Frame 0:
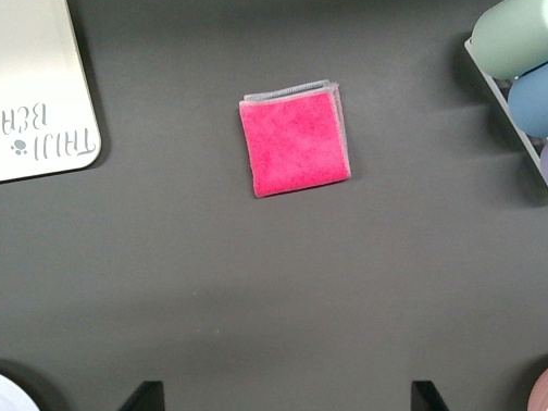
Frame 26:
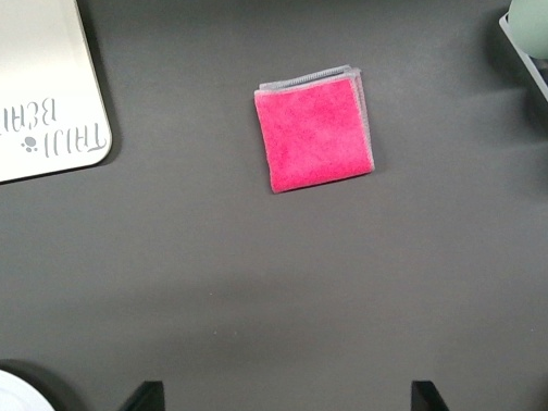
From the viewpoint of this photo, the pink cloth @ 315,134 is 18.5 in away.
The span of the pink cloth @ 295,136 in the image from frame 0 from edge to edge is 4.7 in.
